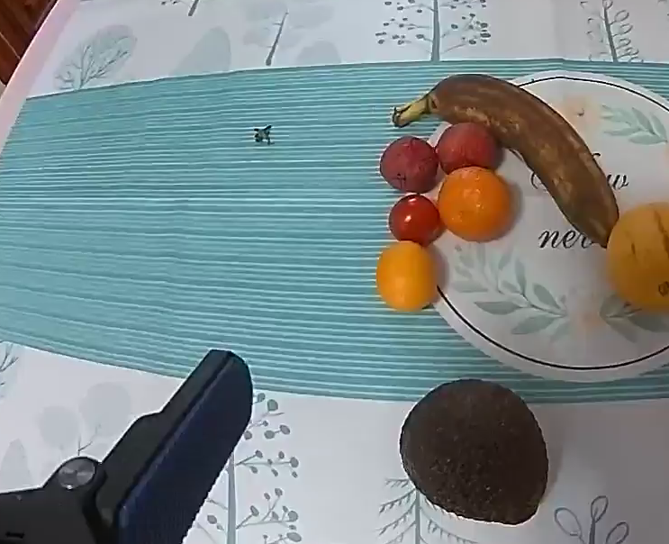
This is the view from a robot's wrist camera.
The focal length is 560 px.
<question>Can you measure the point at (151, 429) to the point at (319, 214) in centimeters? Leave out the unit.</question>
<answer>25.1</answer>
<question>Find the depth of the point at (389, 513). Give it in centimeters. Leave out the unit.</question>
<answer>25.9</answer>
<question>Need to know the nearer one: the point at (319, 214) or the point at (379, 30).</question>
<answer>point at (319, 214)</answer>
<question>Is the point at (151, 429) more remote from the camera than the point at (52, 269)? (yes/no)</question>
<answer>No.</answer>
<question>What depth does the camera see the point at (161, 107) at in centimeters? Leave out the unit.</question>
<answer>41.2</answer>
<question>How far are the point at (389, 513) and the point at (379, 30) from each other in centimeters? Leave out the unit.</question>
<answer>32.6</answer>
